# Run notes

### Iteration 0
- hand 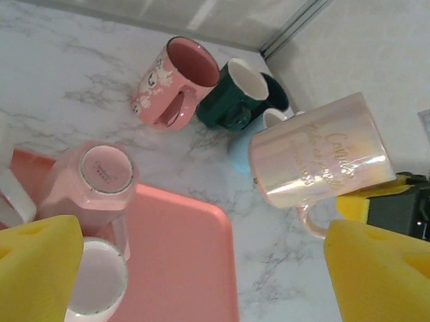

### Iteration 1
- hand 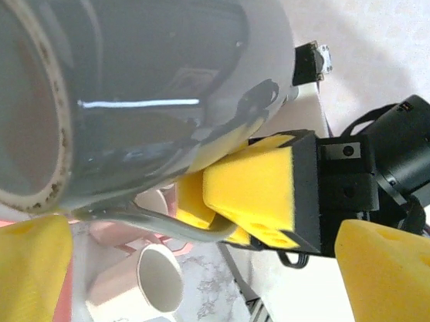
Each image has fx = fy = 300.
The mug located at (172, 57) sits 5.8cm from the gripper's fingertips.
